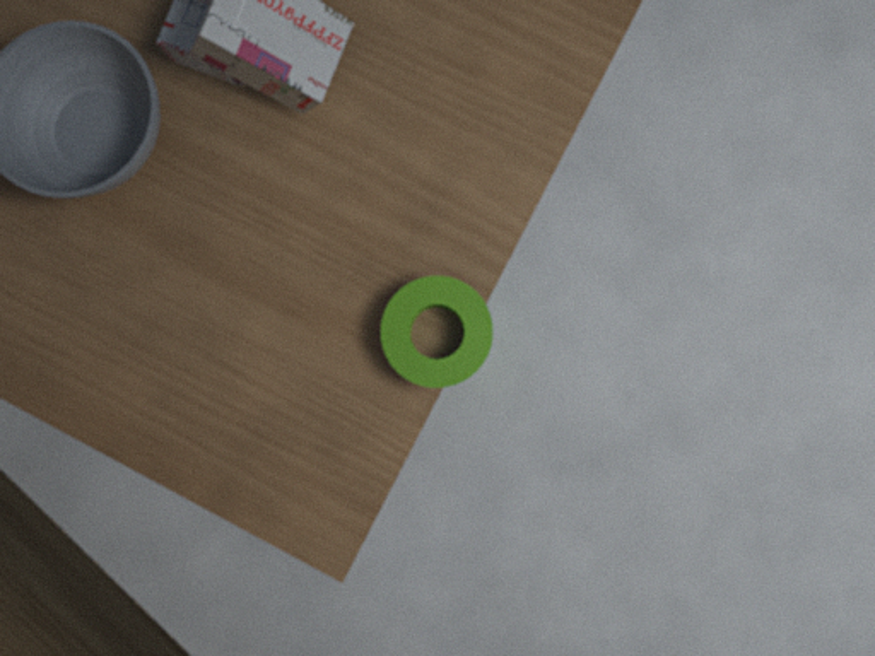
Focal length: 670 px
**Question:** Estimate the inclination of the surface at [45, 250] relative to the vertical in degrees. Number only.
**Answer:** 90

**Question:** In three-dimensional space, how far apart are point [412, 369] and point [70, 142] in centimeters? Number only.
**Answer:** 25.5

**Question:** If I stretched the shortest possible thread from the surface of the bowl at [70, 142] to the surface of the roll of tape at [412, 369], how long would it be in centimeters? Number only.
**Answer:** 16.2

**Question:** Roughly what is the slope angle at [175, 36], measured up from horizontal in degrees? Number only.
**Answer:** 1

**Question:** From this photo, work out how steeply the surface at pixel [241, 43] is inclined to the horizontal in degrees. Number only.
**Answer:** 30

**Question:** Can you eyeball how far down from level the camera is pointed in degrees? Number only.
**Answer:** 86

